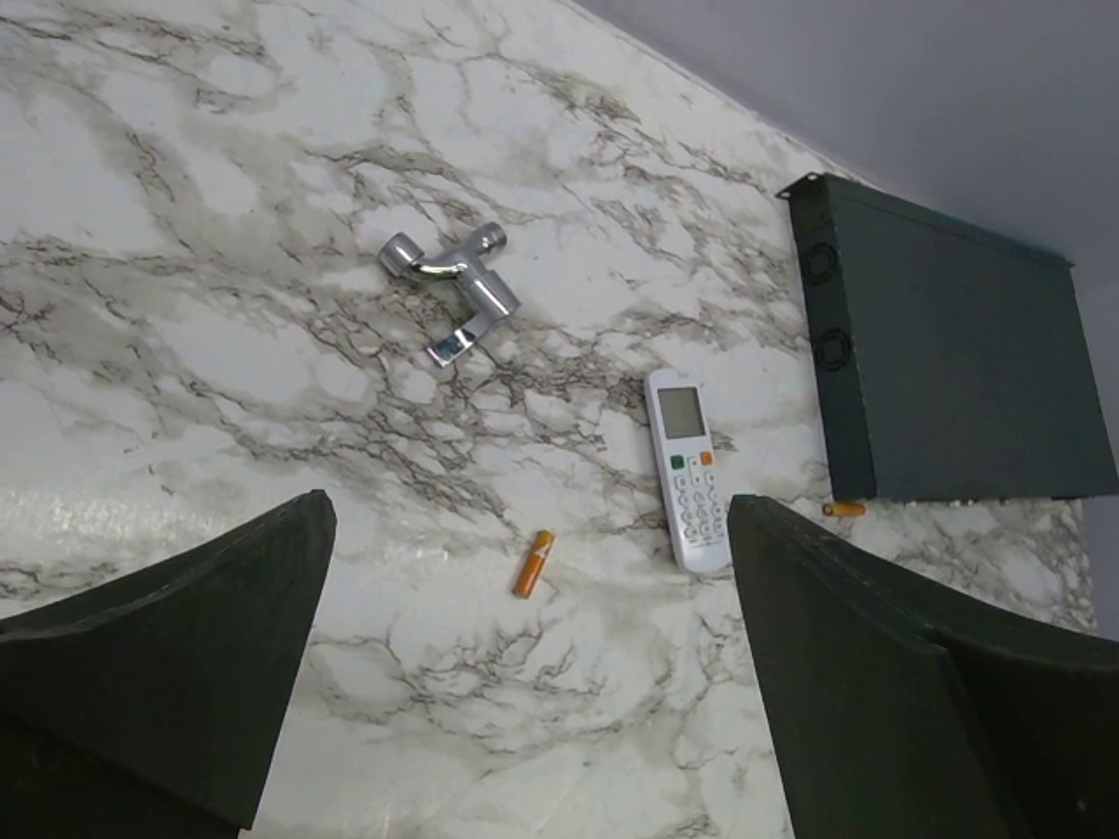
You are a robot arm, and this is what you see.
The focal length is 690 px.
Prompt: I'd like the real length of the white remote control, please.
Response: Approximately 5.7 in.

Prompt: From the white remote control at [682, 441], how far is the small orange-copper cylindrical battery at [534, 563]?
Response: 5.5 in or so.

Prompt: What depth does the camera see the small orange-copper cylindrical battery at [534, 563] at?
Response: Somewhere near 16.5 in.

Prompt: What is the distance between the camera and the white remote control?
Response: 19.0 in or so.

